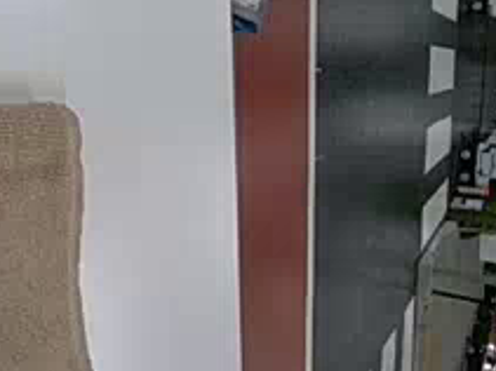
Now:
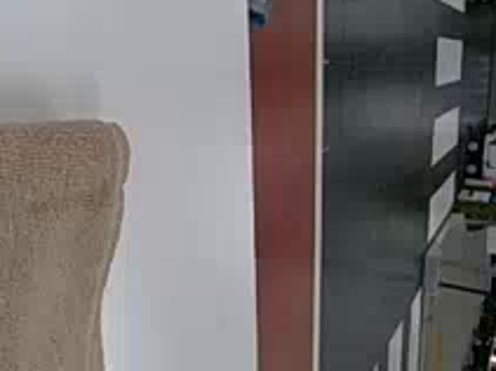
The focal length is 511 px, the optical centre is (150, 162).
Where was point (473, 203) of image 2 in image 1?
[466, 210]
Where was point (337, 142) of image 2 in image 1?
[330, 149]
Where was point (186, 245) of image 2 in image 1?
[167, 255]
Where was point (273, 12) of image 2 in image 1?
[266, 21]
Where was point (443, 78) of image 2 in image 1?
[435, 87]
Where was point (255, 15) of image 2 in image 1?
[247, 23]
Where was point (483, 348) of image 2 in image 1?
[476, 356]
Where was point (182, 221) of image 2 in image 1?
[162, 231]
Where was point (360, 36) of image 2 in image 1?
[353, 44]
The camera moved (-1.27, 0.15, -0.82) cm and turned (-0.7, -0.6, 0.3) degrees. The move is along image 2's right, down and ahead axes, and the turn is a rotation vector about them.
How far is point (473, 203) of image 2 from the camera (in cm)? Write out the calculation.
Match in image 1: (466, 210)
Lens distortion: small
Corrected for the turn = (466, 210) rotated by (0.7, 0.6, -0.3) degrees = (473, 202)
Shift in y = 202 - 203 = -1 px, too small to triangulate
Depth by eye ≈ 773.3 cm
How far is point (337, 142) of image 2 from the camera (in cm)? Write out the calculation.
Match in image 1: (330, 149)
Lens distortion: small
Corrected for the turn = (330, 149) rotated by (0.7, 0.6, -0.3) degrees = (336, 142)
Shift in x = 336 - 337 = -1 px, too small to triangulate
Depth by eye ≈ 327.3 cm
